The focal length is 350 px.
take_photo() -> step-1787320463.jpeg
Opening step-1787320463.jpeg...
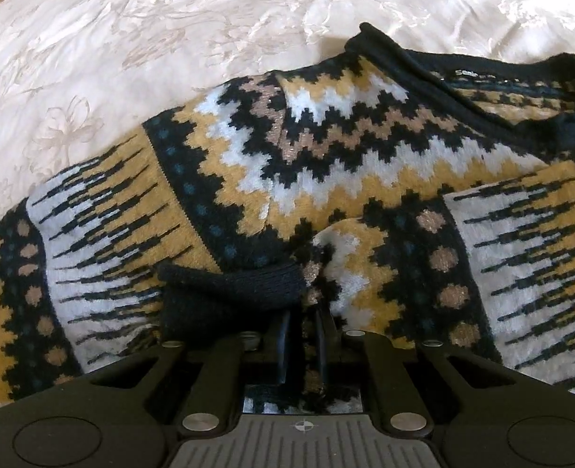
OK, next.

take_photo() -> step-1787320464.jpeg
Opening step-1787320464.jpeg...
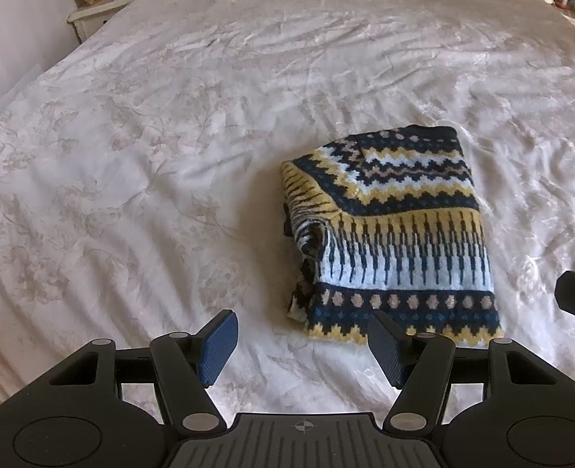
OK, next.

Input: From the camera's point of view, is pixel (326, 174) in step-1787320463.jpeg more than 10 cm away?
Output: yes
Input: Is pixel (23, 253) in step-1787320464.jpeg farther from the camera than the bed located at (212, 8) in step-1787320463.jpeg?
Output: yes
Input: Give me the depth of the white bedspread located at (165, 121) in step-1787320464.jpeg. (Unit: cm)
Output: 49.6
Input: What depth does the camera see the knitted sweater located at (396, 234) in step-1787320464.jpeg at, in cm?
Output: 31.3
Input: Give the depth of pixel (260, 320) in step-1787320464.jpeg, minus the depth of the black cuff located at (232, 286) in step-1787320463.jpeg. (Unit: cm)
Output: 18.0
